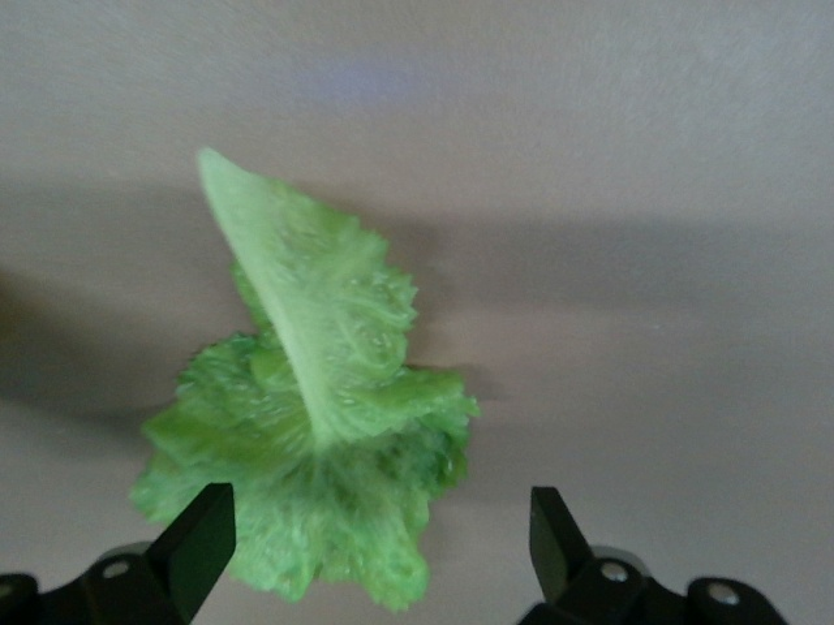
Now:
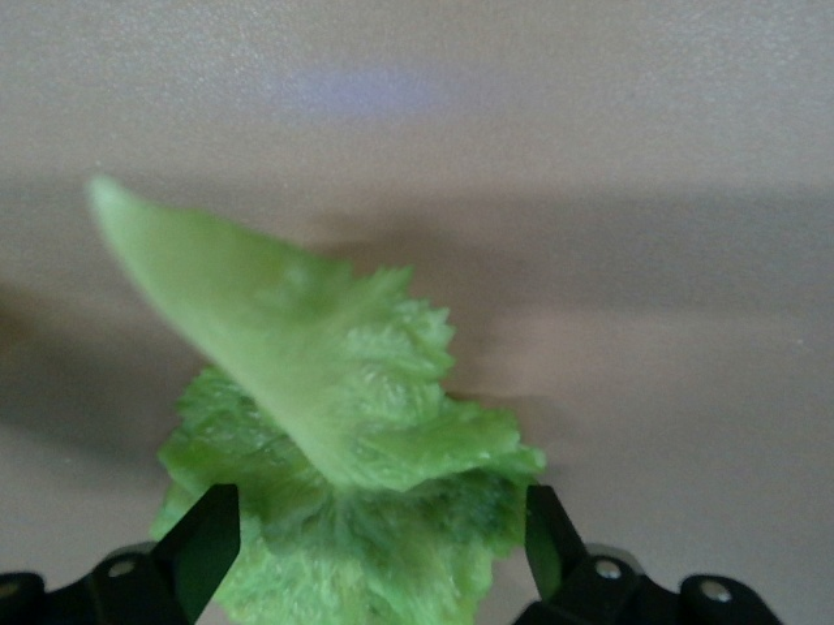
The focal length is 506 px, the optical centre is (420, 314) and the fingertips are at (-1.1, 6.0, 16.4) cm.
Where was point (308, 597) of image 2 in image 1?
[278, 540]
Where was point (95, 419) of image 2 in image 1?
[90, 393]
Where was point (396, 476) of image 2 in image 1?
[371, 419]
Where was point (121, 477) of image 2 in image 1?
[111, 445]
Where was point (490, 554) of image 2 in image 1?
[427, 495]
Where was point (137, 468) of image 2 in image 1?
[126, 436]
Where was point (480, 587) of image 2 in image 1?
[421, 523]
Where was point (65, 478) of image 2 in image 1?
[57, 448]
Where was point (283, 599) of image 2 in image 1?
[255, 543]
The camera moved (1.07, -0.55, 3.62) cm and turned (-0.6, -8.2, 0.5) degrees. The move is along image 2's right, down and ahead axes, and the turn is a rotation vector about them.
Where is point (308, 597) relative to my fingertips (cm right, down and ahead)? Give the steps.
In image 1: (278, 540)
Lens distortion: small
With the camera's turn undone = (278, 540) rotated by (0.6, 8.2, -0.5) degrees = (356, 528)
Parallax in y = 528 - 597 = -69 px
Pixels from centre = 528 - 314 = 214 px
Depth = (focal length × move down - pixels from centre × move ahead) / parallax = (506 × (-0.55) - 214 × 3.62) / (-69) = (-278.3 - 774.68) / (-69) = -1052.98 / (-69) = 15.3 cm
Right of the camera = (x - centre x) × depth / focal length = (308 - 420) × 15.3 / 506 = -3.4 cm
Down from the camera = (y - centre y) × depth / focal length = (597 - 314) × 15.3 / 506 = 8.6 cm
From the fingertips = (right, down, depth) - fingertips = (-3.4, 8.6, 15.3) - (-1.1, 6.0, 16.4) = (-2.3, 2.6, -1.1) cm
Would the fingertips close on that exact spot? no
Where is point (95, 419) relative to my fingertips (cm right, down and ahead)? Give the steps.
In image 1: (90, 393)
Lens distortion: small
With the camera's turn undone = (90, 393) rotated by (0.6, 8.2, -0.5) degrees = (186, 384)
Parallax in x = 186 - 95 = 91 px
Pixels from centre = 186 - 420 = -234 px
Depth = (focal length × move right - pixels from centre × move ahead) / parallax = (506 × 1.07 - (-234) × 3.62) / 91 = (541.42 - (-847.08)) / 91 = 1388.5 / 91 = 15.3 cm
Right of the camera = (x - centre x) × depth / focal length = (95 - 420) × 15.3 / 506 = -9.8 cm
Down from the camera = (y - centre y) × depth / focal length = (419 - 314) × 15.3 / 506 = 3.2 cm
From the fingertips = (right, down, depth) - fingertips = (-9.8, 3.2, 15.3) - (-1.1, 6.0, 16.4) = (-8.7, -2.8, -1.1) cm
Would the fingertips close on that exact spot? no
